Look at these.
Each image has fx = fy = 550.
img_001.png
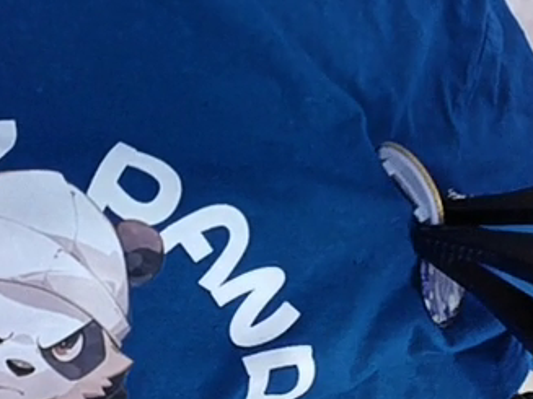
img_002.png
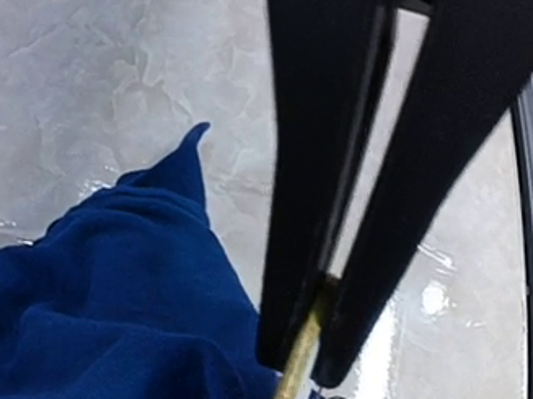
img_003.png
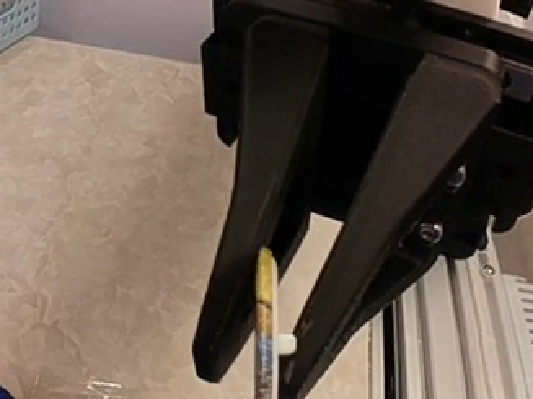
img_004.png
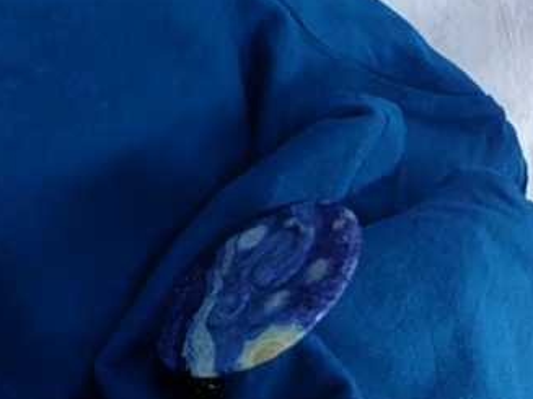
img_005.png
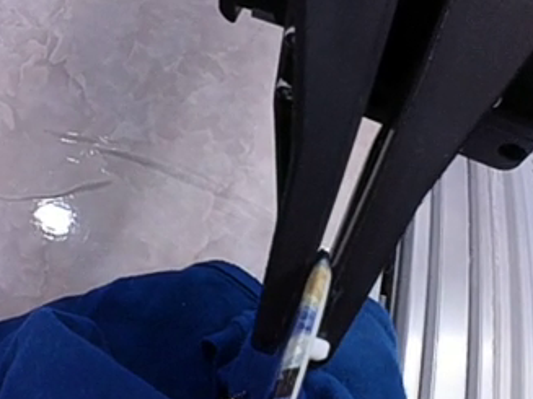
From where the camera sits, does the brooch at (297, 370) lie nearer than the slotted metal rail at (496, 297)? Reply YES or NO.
YES.
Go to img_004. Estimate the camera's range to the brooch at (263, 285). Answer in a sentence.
I'd say 0.104 m.
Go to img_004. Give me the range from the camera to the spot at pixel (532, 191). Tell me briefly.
0.304 m from the camera.
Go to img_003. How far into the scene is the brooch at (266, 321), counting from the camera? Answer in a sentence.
It's about 0.091 m away.
